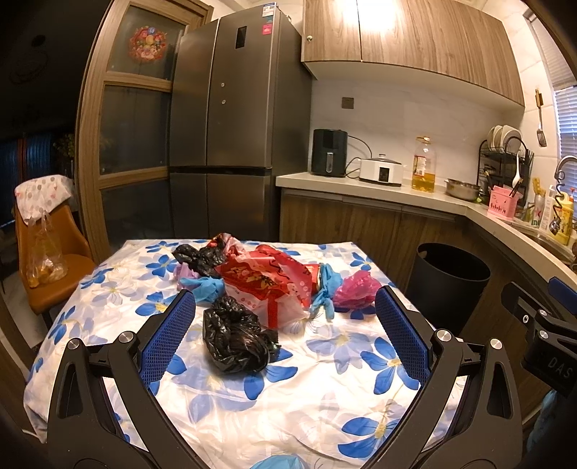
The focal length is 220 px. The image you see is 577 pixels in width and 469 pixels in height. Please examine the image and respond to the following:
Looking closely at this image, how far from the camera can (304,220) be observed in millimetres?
1131

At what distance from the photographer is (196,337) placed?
28.1 centimetres

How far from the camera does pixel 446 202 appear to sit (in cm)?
81.0

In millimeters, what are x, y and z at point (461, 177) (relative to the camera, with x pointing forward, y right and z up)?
(1174, 1259, 374)

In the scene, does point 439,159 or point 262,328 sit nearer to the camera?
point 262,328

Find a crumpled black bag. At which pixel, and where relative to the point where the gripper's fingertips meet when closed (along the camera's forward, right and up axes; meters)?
(234,339), offset (0.106, -0.061, -0.097)

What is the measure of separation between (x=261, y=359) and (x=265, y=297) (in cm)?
9.3

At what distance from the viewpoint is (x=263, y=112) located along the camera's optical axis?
2.964 feet

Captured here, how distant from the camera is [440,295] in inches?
14.74

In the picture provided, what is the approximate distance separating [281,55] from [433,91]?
42.91 inches

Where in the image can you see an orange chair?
[73,265]

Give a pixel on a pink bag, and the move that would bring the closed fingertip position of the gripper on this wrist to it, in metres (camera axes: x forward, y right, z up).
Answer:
(355, 290), offset (0.204, 0.113, -0.063)

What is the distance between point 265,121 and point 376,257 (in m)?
0.844

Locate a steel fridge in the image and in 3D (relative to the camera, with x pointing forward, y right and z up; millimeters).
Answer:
(231, 118), at (967, -270, 548)

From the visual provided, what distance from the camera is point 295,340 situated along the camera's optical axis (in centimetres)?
30.6

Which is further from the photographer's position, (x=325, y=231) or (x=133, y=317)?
(x=325, y=231)

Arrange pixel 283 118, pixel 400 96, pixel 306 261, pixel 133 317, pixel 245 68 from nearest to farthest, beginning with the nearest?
pixel 133 317 < pixel 306 261 < pixel 245 68 < pixel 283 118 < pixel 400 96

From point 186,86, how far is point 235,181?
27.74 inches

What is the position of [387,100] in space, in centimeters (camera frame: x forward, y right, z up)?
(123.2, 71.4, 91.3)

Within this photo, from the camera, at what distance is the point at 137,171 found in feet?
3.503

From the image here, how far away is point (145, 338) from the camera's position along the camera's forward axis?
0.066 meters

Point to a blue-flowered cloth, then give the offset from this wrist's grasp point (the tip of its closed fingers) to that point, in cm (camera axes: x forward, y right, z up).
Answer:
(325,389), offset (9.5, 5.0, -17.0)
